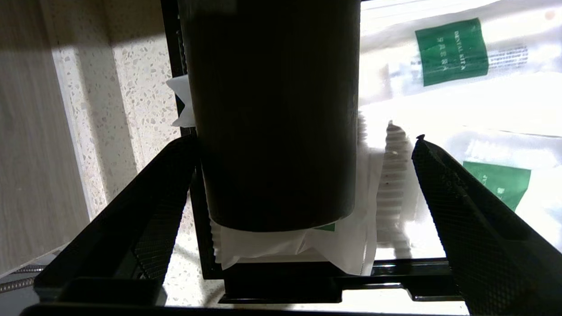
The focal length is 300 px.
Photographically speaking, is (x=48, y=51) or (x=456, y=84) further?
(x=48, y=51)

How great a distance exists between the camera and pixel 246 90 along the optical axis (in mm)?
103

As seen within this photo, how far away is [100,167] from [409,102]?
220 mm

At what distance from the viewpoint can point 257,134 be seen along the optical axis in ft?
0.351

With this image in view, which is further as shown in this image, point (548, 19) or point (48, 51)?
point (48, 51)

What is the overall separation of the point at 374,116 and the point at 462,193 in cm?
7.0

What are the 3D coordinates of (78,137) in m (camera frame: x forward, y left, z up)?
(0.217, 0.151, 0.015)

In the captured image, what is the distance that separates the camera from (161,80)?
0.808 feet

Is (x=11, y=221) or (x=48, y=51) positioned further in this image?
(x=48, y=51)

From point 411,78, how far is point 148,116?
0.684ft

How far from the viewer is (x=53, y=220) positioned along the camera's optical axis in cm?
19.5

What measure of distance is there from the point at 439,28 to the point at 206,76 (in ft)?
0.408

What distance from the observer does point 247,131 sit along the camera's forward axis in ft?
0.354

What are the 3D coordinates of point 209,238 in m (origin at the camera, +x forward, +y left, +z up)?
(0.184, 0.045, -0.051)

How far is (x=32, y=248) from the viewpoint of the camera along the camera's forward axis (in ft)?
0.592

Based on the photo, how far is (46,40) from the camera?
0.674ft

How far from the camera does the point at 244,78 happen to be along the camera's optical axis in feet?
0.332

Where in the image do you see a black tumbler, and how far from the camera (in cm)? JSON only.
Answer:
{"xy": [272, 111], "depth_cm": 10.3}
